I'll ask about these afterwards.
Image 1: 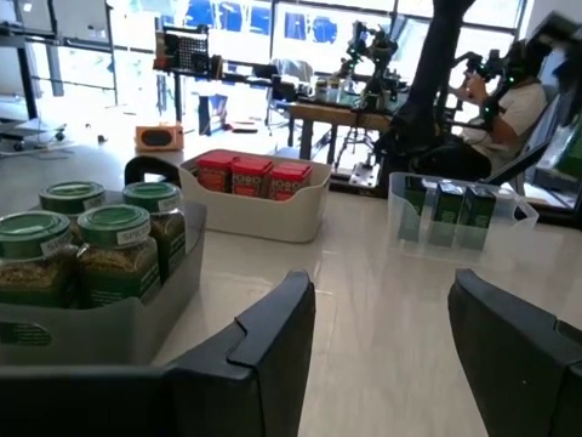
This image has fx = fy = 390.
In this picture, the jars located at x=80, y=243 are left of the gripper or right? Left
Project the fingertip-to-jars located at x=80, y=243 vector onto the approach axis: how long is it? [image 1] 173 millimetres
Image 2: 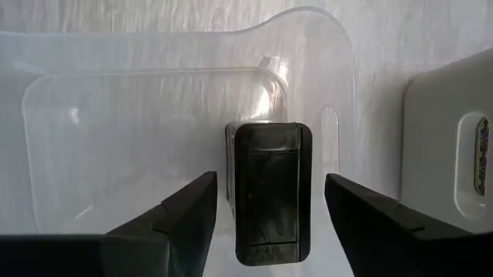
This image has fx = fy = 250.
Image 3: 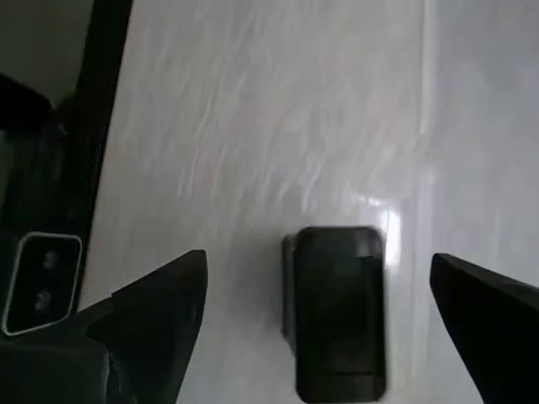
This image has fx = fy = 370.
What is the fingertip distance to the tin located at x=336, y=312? 19 millimetres
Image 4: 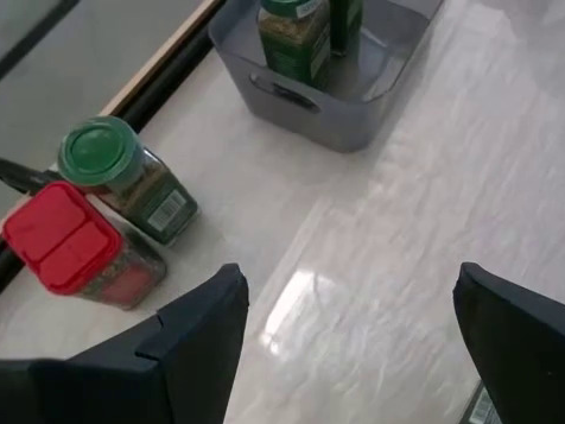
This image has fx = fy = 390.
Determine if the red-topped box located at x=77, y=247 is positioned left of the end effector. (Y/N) Y
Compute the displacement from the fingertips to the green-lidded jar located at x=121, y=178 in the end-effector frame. Left by 121 millimetres, up by 2 millimetres and forward by 116 millimetres
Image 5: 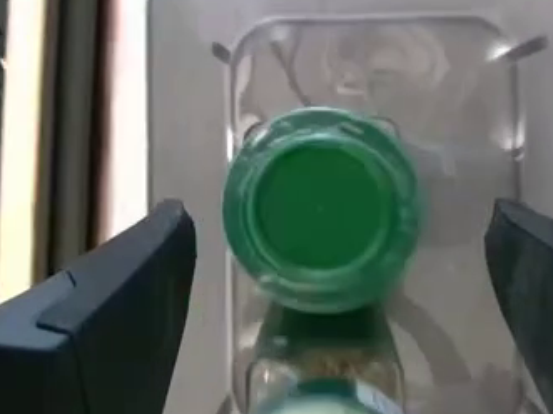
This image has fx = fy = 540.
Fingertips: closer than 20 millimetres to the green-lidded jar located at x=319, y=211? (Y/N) Y
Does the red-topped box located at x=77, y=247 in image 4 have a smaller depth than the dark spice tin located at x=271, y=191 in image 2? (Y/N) N
